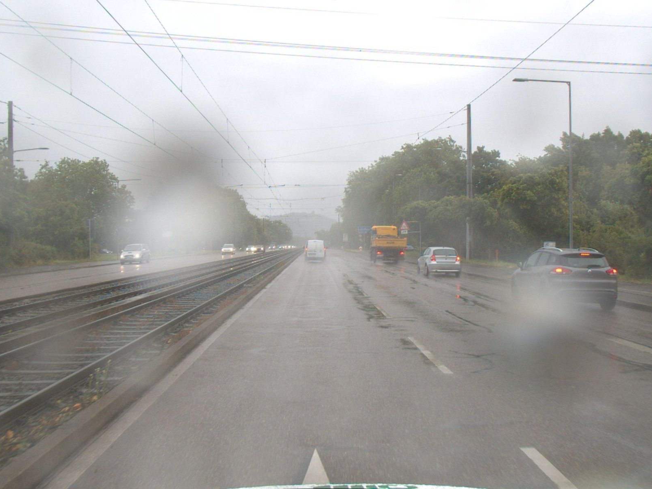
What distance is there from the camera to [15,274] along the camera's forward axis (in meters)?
40.4

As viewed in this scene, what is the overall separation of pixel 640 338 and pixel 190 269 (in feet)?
112

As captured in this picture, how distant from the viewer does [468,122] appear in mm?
50161

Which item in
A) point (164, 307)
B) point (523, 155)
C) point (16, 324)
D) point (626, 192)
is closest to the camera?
point (16, 324)

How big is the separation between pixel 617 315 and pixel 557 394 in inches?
342

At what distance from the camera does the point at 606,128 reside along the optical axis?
2665 inches

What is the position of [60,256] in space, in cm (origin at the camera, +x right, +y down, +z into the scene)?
(-2432, 101, 6034)

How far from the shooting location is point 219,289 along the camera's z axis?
2474 centimetres

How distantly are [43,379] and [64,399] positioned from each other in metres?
1.65

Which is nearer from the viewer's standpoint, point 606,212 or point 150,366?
point 150,366

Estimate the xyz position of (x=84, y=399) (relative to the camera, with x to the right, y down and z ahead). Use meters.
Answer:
(-2.47, 1.51, 6.76)

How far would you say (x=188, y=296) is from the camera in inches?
838

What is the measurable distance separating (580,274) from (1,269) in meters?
40.5

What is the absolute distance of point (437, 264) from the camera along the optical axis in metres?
31.4

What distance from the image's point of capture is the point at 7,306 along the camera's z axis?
17396mm

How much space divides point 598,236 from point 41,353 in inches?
1257

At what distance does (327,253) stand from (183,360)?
44159 millimetres

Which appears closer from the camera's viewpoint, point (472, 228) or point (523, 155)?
point (523, 155)

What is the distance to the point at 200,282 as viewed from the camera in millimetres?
28169

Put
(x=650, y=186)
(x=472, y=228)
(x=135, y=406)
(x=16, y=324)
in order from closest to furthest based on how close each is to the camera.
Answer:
(x=135, y=406), (x=16, y=324), (x=650, y=186), (x=472, y=228)

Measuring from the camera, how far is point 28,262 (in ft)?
158

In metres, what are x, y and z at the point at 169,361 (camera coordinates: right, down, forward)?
(-1.89, 1.35, 7.98)

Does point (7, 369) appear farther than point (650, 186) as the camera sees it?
No
